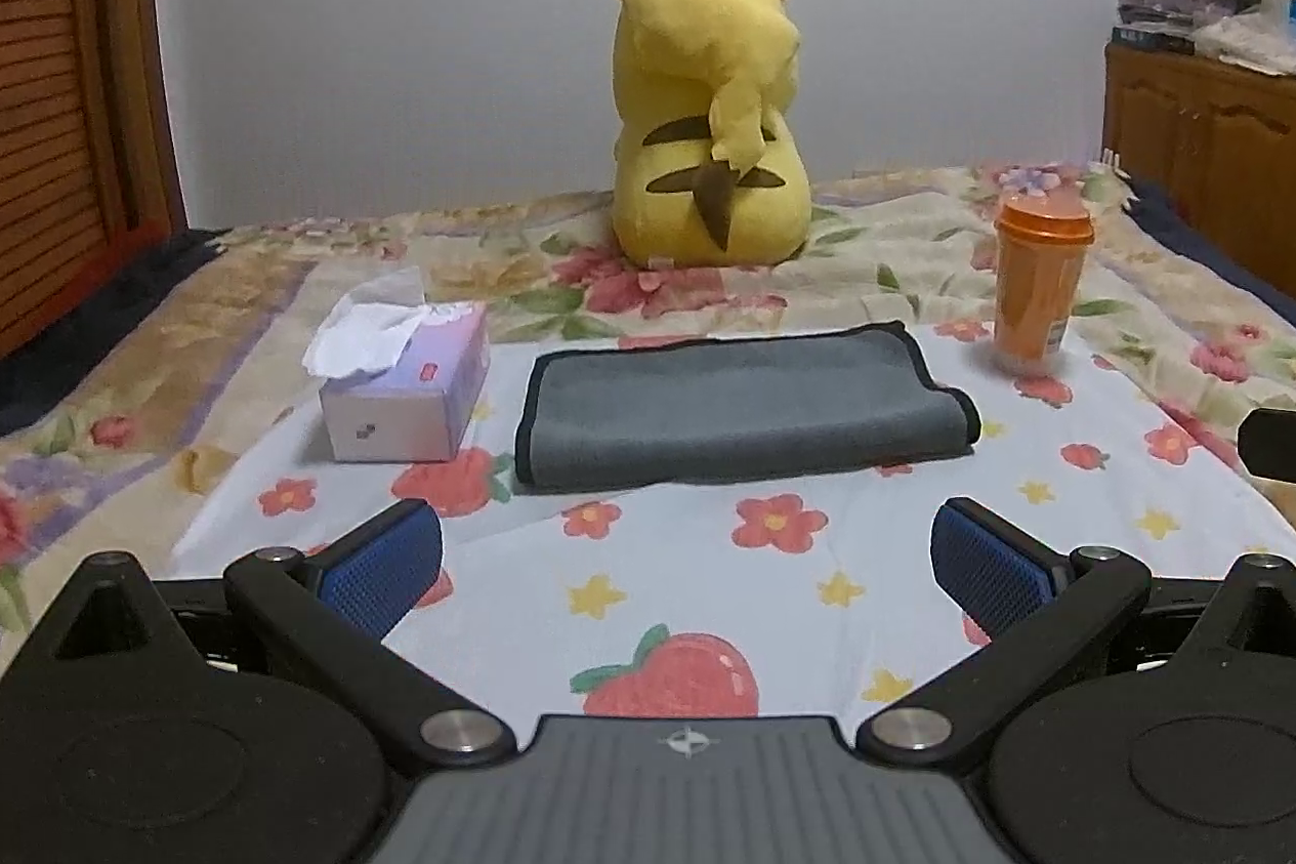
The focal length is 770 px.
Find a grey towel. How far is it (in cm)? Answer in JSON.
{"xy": [737, 410], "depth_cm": 52.0}
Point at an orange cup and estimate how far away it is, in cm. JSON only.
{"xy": [1041, 286], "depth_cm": 54.9}
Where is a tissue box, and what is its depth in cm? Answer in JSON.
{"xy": [409, 383], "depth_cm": 47.1}
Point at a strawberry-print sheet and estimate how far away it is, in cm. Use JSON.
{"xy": [737, 605], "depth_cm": 36.7}
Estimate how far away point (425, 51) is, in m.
1.69
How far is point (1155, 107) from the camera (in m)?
1.65
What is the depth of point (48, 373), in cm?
53.1
